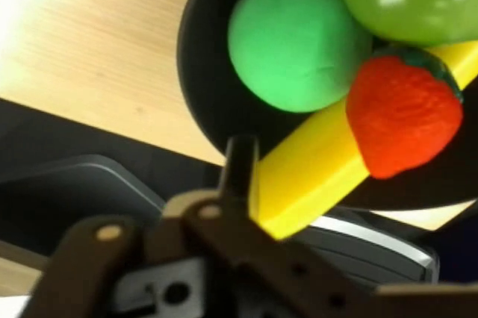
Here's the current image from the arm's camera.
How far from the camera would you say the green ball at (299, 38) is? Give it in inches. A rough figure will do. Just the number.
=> 8
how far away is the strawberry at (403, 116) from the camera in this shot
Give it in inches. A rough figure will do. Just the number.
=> 7
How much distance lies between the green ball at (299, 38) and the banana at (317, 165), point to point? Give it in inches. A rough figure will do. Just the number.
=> 2
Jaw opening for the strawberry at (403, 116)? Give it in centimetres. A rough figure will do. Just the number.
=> 4
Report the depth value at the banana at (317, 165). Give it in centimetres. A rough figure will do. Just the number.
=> 23
